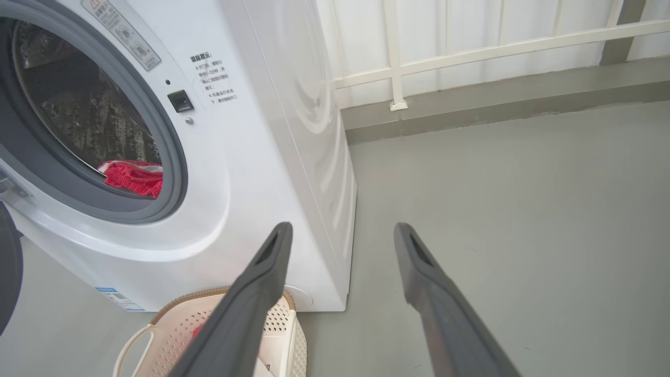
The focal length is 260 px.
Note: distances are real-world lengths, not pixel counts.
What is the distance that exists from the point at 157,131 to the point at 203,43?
0.13 meters

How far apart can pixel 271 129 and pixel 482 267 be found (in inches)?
19.00

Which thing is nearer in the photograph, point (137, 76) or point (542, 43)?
point (137, 76)

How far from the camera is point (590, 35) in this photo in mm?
869

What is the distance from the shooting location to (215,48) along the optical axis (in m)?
0.22

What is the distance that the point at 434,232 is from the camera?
617 mm

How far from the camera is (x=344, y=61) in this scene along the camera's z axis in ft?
3.32

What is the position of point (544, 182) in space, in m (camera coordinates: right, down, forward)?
(0.524, -0.062, 0.643)

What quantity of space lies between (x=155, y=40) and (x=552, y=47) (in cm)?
124.1

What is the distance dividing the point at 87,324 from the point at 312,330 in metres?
0.64

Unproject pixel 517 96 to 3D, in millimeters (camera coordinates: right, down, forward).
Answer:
(636, -389, 896)

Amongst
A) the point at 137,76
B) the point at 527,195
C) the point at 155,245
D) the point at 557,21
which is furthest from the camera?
the point at 557,21

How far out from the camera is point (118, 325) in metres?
0.63

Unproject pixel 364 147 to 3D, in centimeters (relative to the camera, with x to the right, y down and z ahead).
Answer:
(10.9, -23.5, 102.1)

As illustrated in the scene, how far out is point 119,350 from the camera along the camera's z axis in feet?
1.90

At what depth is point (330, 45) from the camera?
0.97 metres

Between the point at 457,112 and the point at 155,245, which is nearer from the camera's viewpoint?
the point at 155,245

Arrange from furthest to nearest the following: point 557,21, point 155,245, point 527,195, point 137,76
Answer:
point 557,21
point 527,195
point 155,245
point 137,76

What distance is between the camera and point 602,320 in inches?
15.32

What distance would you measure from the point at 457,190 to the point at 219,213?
0.60m

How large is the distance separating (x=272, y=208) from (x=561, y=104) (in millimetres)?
1040

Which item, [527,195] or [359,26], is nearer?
[527,195]

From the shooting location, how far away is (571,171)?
0.65 m
